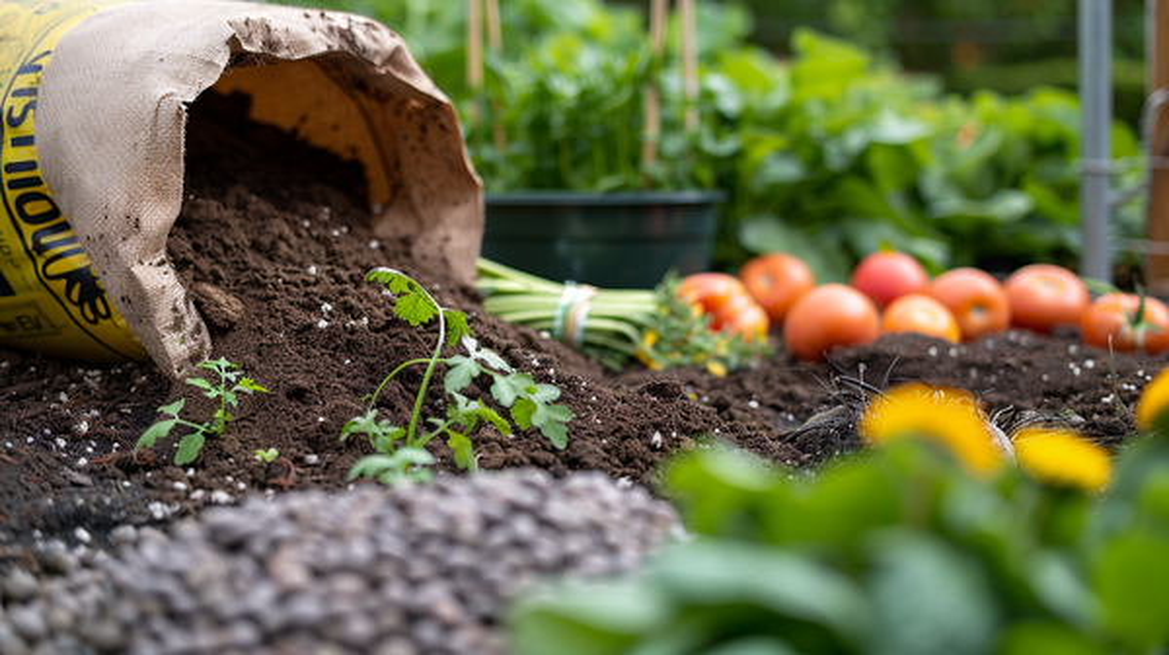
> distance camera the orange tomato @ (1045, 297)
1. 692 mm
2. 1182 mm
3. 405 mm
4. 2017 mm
2
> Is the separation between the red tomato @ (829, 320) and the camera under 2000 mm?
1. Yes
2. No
1
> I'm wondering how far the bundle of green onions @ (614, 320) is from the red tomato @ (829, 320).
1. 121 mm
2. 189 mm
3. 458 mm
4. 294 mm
2
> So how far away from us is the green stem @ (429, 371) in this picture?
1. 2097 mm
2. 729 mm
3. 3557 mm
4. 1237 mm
2
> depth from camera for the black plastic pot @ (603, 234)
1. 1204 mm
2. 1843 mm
1
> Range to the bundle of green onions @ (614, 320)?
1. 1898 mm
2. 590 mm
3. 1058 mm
3
